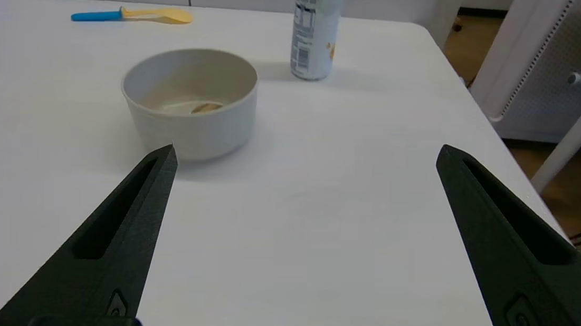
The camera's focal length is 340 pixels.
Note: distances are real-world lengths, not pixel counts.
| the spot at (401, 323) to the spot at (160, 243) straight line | 16.2 cm |
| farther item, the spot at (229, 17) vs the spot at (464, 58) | The spot at (464, 58) |
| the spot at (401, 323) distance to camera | 20.2 cm |
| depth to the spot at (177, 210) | 25.2 cm |
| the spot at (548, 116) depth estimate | 144.4 cm |
